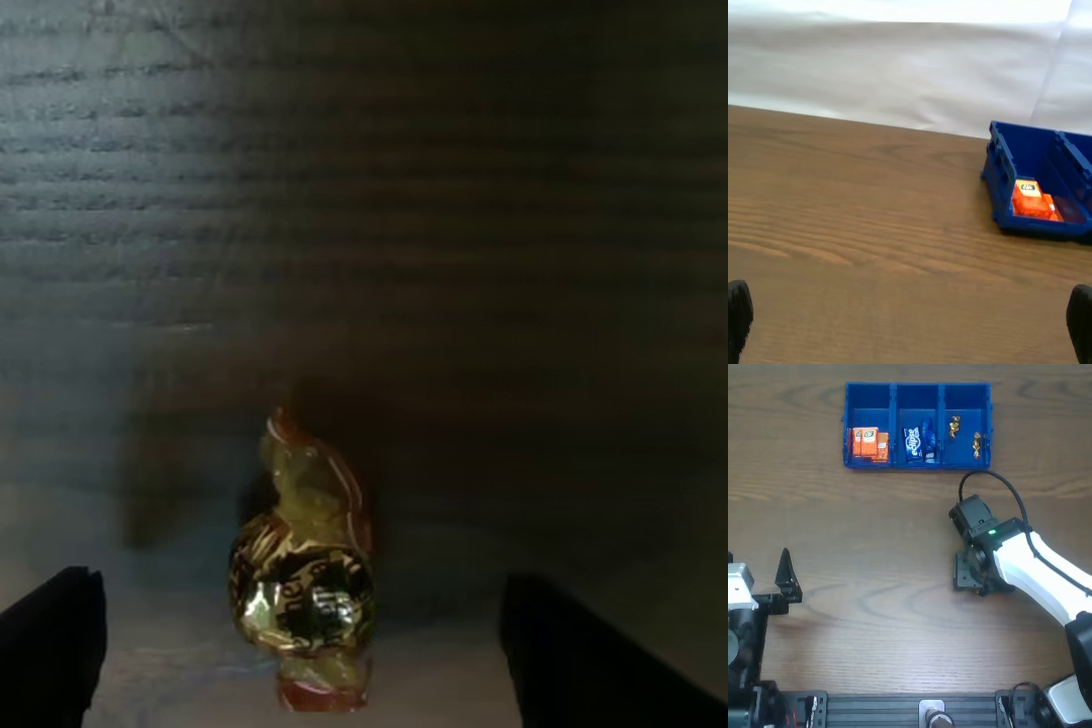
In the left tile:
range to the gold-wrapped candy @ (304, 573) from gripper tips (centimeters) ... 0.9
